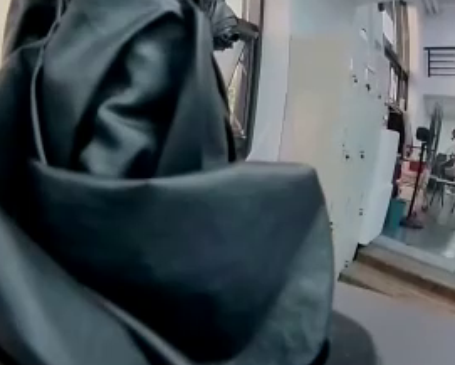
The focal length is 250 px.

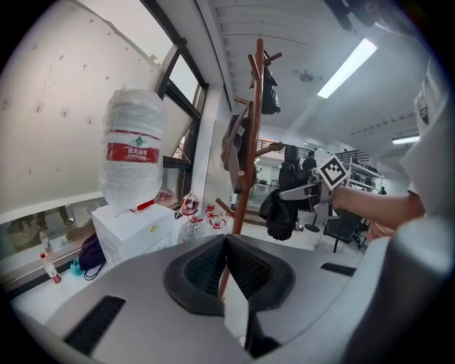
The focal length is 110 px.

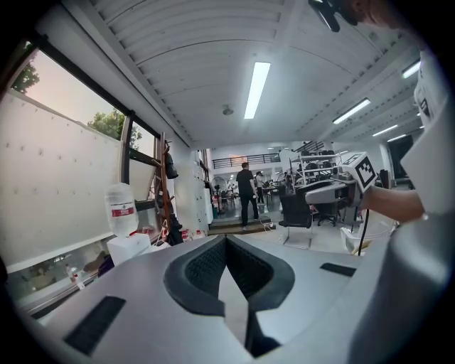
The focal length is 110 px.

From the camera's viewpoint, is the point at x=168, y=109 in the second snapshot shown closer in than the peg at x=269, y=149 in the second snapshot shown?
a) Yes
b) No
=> b) No
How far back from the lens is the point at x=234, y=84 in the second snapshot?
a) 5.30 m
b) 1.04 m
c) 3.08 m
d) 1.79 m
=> d) 1.79 m
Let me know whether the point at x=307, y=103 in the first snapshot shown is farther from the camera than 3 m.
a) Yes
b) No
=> b) No
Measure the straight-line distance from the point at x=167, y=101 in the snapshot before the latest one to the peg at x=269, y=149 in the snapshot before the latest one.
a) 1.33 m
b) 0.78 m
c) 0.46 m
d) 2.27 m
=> a) 1.33 m
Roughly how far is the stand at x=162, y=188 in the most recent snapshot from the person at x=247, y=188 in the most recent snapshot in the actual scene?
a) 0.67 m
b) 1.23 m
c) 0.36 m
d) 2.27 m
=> d) 2.27 m
